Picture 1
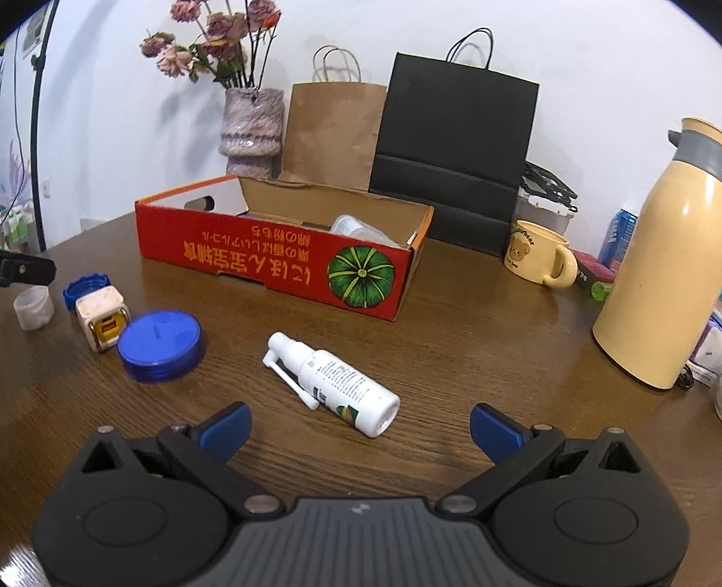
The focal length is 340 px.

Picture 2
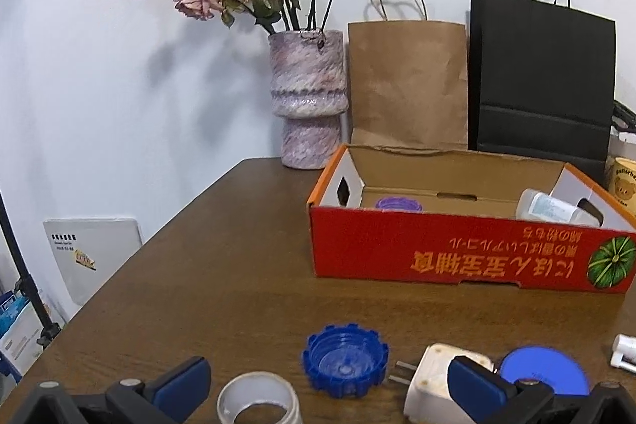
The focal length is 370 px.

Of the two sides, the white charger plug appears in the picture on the right.
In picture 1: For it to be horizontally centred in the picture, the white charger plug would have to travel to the right.
